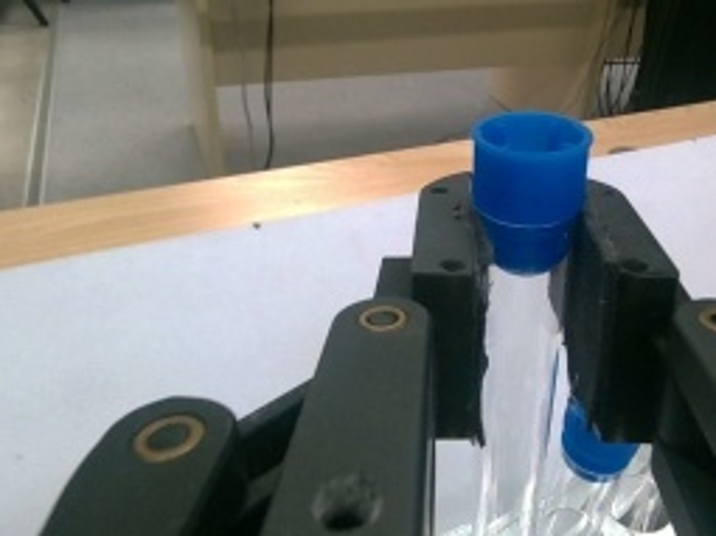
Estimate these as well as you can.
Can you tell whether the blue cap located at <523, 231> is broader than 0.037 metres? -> No
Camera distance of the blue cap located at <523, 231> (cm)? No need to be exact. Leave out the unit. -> 9
